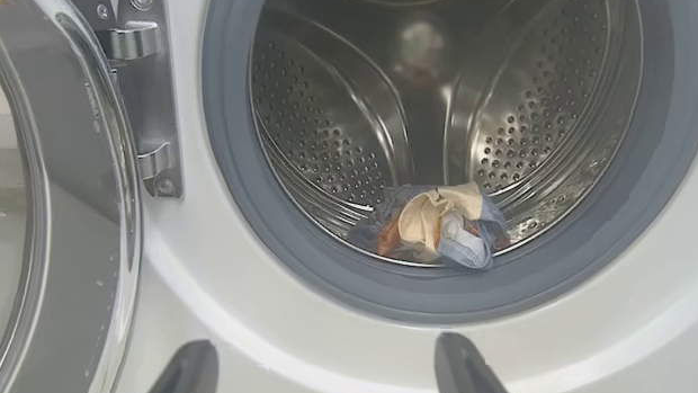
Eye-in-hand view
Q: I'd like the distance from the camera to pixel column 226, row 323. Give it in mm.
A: 452 mm
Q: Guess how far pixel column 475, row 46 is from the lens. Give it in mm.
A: 726 mm
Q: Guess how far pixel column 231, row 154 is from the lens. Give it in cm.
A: 40.7 cm
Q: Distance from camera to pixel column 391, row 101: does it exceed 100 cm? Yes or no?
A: No
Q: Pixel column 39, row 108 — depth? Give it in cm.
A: 24.7 cm
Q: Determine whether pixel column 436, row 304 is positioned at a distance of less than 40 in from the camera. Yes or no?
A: Yes
